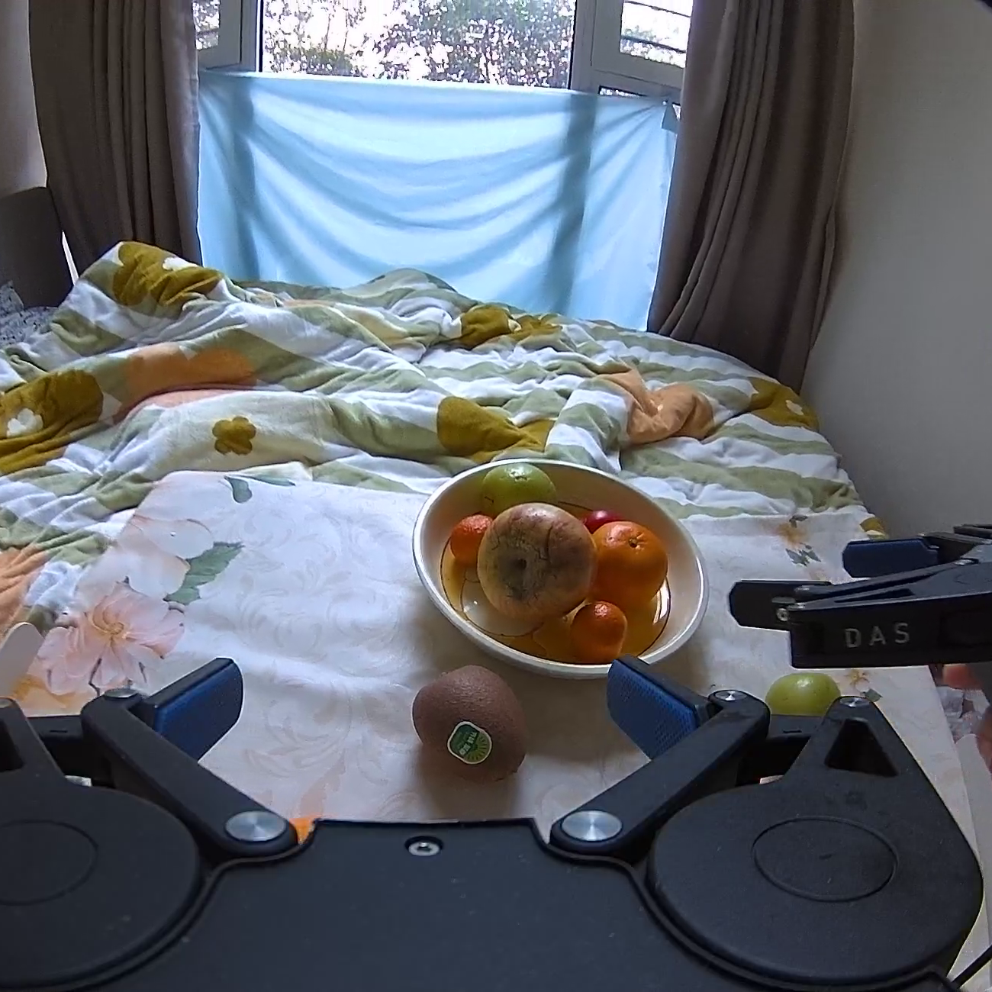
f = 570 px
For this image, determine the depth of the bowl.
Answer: 43.1 centimeters.
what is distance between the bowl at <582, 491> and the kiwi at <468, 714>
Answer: 23.1 centimeters.
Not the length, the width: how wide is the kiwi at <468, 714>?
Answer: 4.9 centimeters.
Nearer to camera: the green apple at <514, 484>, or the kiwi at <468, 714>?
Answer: The kiwi.
